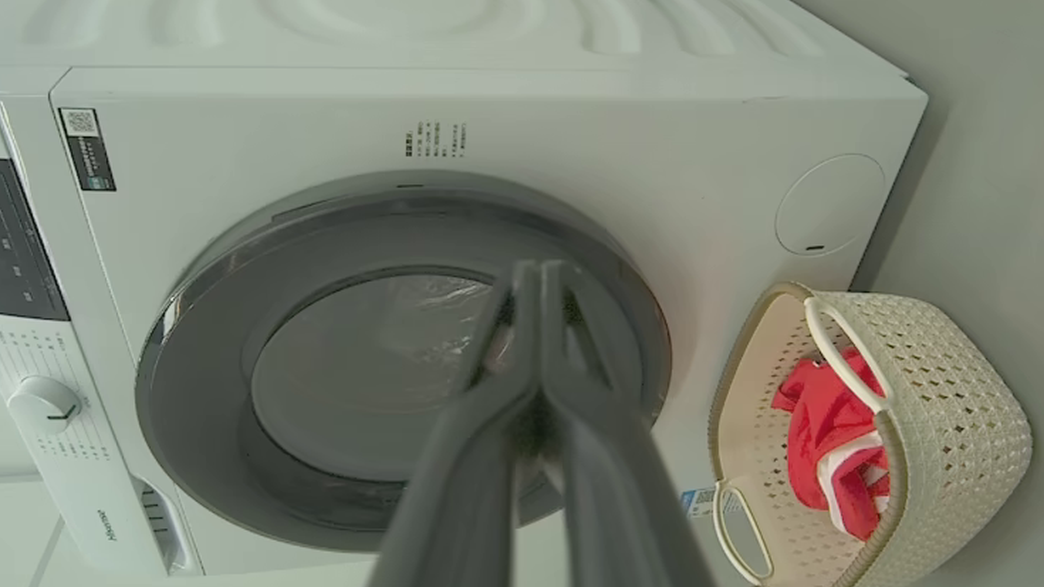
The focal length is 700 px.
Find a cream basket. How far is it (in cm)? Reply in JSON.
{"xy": [953, 429], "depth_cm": 44.8}
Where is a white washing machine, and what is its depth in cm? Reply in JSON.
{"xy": [240, 145], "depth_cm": 45.5}
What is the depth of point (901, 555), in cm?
44.5
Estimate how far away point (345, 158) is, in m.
0.474
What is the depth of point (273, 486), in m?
0.647
